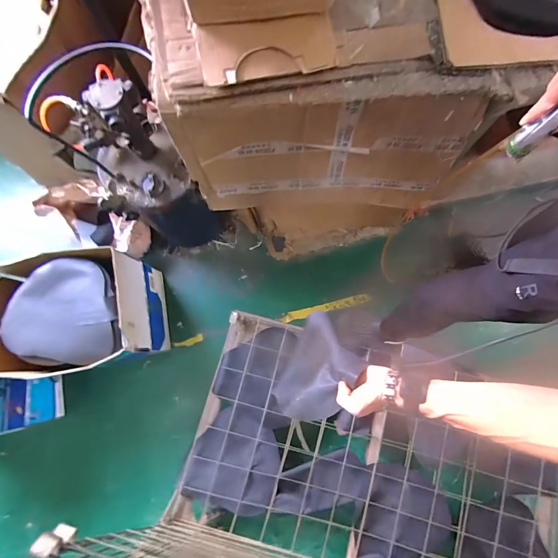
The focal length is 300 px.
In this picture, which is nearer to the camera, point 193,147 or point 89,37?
point 193,147

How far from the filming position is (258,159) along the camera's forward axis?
776 mm

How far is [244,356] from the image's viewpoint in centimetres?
107.2

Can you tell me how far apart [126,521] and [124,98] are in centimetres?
145.0

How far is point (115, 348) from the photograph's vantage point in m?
0.963

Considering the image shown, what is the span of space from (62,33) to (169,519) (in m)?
1.721

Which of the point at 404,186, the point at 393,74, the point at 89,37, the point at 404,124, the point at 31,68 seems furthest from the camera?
the point at 89,37

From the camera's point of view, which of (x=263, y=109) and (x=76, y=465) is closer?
(x=263, y=109)

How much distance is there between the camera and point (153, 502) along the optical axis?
1148 millimetres

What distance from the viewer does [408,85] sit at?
0.623 metres

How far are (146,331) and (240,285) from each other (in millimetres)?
464

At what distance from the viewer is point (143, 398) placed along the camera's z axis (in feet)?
4.178

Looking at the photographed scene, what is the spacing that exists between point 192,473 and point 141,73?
1453 millimetres

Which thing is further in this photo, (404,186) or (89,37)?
(89,37)

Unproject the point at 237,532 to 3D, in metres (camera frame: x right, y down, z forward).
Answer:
(-0.141, 0.865, 1.007)

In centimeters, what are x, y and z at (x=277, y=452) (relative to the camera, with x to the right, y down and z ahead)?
(-0.2, 60.6, 103.1)

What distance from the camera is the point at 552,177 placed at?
3.708ft

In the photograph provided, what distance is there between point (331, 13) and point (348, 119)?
7.27 inches

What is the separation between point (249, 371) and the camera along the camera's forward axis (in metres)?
1.056

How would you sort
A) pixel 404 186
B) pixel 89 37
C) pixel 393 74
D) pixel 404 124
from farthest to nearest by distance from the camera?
pixel 89 37, pixel 404 186, pixel 404 124, pixel 393 74

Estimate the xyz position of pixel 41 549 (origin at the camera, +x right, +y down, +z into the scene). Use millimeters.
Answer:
(-287, 329, 366)

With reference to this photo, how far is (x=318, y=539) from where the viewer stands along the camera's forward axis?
105.4 cm

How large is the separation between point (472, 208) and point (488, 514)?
1.106m
